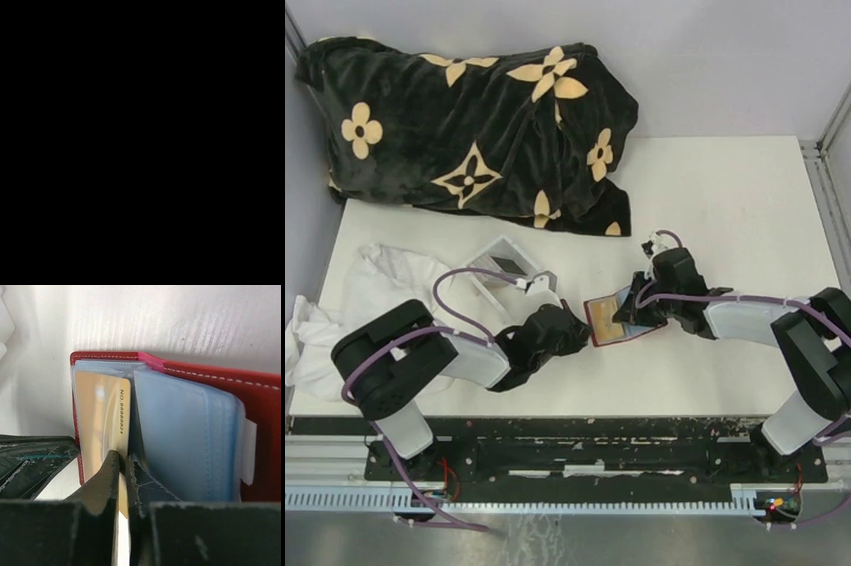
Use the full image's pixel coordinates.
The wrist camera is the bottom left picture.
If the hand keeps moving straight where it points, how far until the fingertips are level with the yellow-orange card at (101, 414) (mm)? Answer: about 22mm
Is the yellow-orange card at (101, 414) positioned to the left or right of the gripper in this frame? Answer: left
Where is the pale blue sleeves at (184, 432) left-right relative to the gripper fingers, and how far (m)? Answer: right 0.028m
